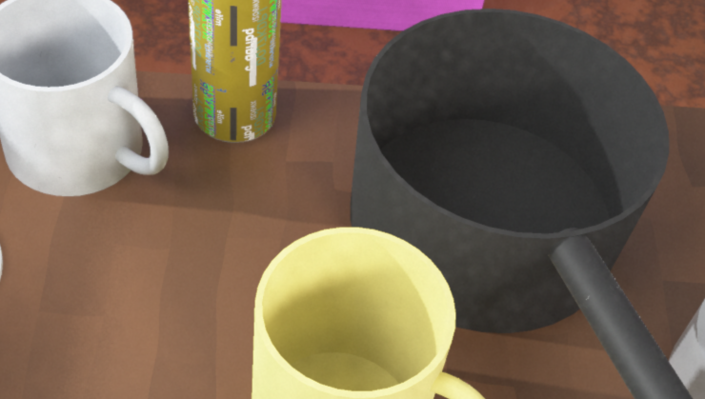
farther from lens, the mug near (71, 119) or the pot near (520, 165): The pot.
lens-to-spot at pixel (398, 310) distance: 53 cm.
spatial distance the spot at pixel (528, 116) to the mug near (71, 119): 29 cm.
